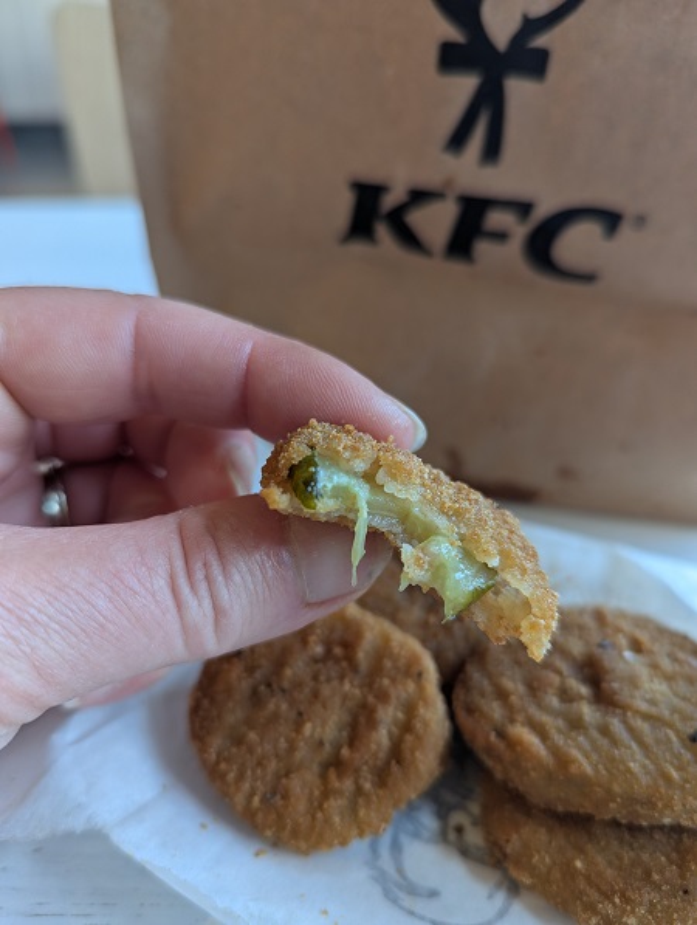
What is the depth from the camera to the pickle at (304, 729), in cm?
13.0
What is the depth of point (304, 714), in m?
0.124
